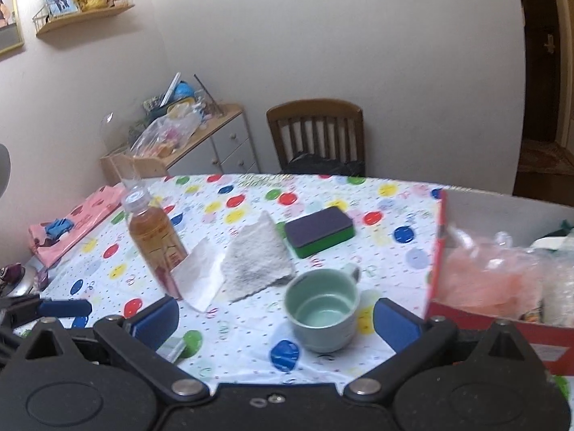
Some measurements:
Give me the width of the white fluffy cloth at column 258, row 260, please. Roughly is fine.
11cm.

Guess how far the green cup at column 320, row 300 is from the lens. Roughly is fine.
38cm.

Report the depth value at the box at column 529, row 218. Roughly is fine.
32cm.

